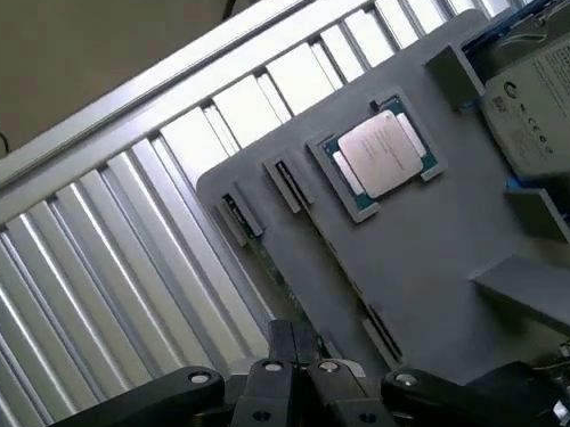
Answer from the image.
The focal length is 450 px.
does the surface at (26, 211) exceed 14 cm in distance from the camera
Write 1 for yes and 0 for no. 1
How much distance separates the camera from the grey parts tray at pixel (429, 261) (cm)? It's 28.7 cm away.
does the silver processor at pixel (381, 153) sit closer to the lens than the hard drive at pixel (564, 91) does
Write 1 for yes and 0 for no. 0
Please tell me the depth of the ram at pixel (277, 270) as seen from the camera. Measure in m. That's 0.277 m.
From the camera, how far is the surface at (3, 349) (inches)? Roughly 11.5 in from the viewpoint.
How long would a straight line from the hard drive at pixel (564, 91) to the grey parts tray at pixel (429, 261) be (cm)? Around 12.3 cm, point to point.
